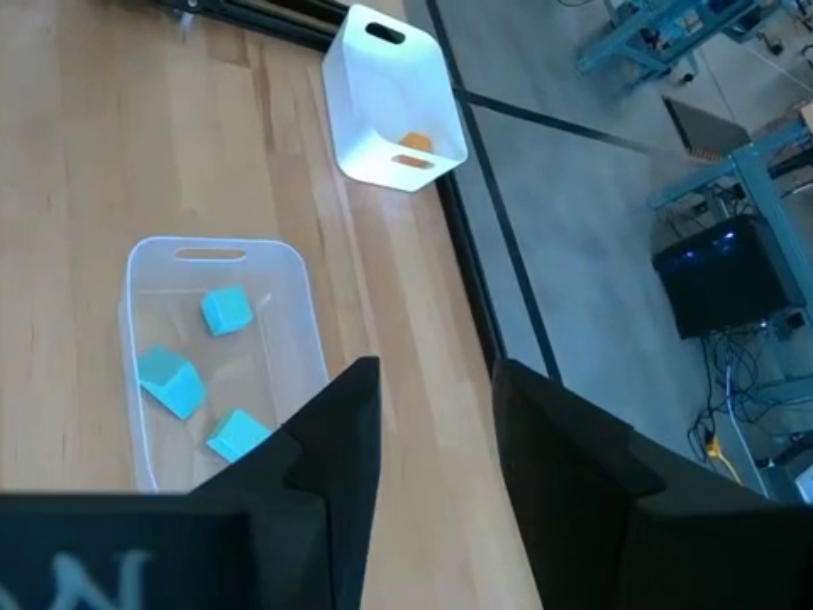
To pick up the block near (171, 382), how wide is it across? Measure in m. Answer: ~0.036 m.
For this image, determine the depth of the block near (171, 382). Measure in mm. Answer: ~416 mm.
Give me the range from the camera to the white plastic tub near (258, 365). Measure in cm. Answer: ~49.1 cm.
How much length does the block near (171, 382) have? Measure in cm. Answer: ~5.9 cm.
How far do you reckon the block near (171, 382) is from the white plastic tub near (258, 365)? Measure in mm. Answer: ~91 mm.
